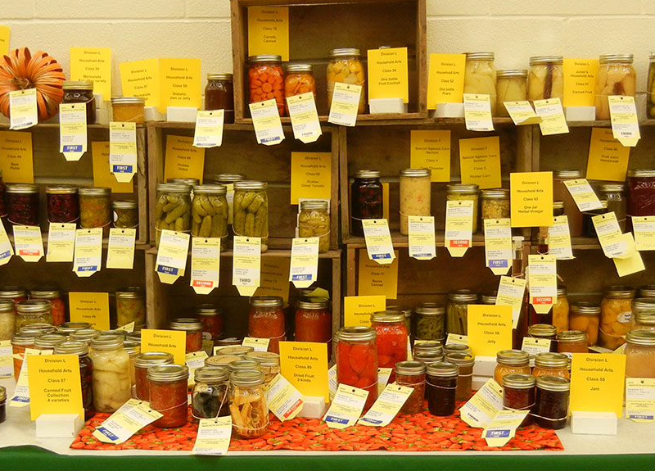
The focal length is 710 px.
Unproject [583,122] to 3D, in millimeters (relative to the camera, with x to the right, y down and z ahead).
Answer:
(861, -380, 2385)

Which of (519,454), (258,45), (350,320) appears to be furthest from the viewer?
(258,45)

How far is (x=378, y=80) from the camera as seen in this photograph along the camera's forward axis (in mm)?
2394

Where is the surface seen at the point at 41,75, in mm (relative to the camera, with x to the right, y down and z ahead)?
(-1003, -560, 2506)

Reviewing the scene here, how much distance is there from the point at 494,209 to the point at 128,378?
1281 millimetres

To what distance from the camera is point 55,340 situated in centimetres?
204

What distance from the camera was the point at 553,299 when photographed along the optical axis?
2.34m

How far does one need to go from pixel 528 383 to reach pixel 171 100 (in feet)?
5.21

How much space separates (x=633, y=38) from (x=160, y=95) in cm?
173

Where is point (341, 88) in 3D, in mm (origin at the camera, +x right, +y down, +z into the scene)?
(47, -484, 2349)

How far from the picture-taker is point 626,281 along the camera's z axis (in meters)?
2.67

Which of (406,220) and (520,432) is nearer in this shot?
(520,432)

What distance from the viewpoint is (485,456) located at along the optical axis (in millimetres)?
1628

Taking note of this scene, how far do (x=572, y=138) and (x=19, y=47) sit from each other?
2.09 meters

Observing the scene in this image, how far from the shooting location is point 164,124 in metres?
2.41

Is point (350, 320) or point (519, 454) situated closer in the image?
point (519, 454)

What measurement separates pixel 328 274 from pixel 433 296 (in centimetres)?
41

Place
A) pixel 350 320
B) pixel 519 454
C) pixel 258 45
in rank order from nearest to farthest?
pixel 519 454 < pixel 350 320 < pixel 258 45

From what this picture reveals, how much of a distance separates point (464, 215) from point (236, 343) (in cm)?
90

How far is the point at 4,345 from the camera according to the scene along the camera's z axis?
235 cm

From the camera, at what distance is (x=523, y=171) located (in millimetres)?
2434

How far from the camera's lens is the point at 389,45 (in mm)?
2597
